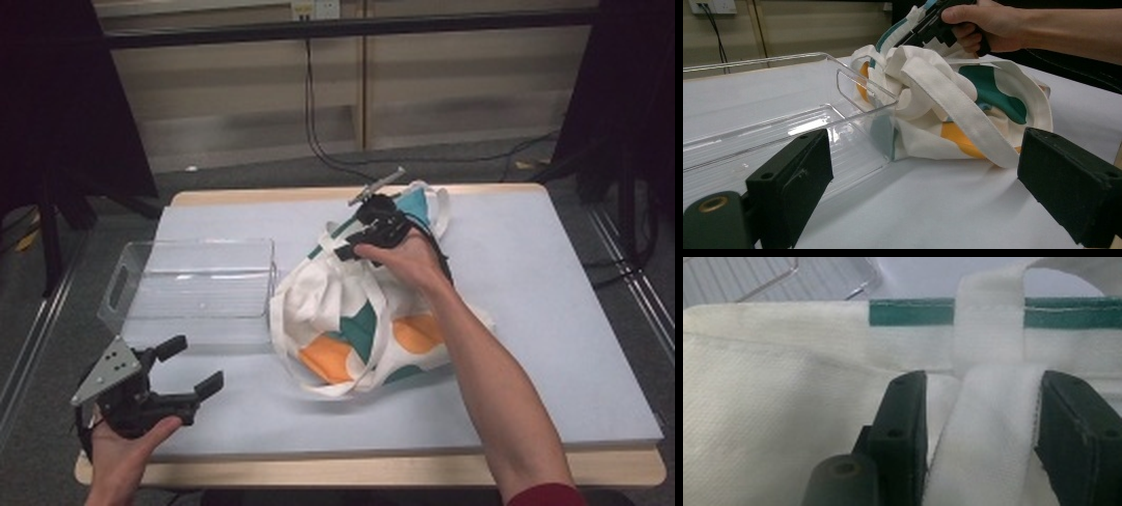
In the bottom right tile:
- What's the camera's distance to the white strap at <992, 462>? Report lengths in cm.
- 8.9 cm
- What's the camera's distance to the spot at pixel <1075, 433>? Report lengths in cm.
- 7.4 cm
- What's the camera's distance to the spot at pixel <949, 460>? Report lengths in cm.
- 9.0 cm
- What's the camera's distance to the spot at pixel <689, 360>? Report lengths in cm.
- 11.9 cm
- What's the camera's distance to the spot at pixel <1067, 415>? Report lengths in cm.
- 7.7 cm
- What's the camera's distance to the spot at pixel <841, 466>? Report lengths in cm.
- 7.1 cm
